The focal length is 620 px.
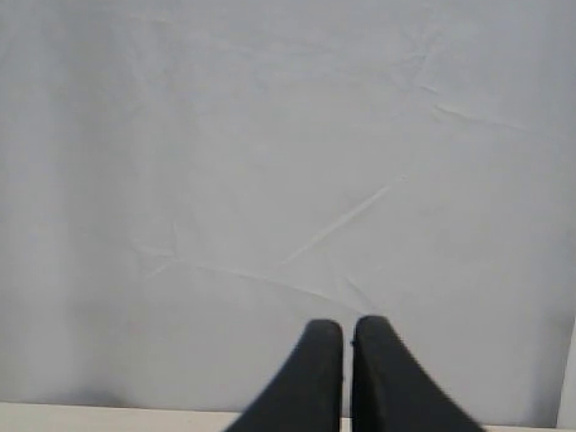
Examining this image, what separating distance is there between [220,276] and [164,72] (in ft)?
0.807

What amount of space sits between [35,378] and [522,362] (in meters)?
0.589

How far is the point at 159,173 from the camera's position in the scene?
2.435ft

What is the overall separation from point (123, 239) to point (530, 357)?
1.666 ft

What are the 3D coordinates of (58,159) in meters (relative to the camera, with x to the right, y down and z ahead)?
(-0.264, -0.065, 0.742)

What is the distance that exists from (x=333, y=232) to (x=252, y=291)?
0.123 metres

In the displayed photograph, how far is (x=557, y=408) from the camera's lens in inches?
29.03

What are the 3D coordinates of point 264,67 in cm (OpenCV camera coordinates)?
(-2.6, -16.9, 70.9)

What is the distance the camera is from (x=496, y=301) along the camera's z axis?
73.3 cm

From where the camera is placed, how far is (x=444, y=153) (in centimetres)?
71.5

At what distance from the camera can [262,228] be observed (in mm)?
746

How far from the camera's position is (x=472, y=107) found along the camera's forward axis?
703mm

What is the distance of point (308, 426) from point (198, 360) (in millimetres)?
716

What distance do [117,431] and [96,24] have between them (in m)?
0.450

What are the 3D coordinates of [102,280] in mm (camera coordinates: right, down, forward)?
(-222, 77, 763)

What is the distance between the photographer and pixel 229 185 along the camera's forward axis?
74.0 centimetres

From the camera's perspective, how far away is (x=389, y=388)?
8.7 centimetres

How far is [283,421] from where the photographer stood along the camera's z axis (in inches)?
3.09
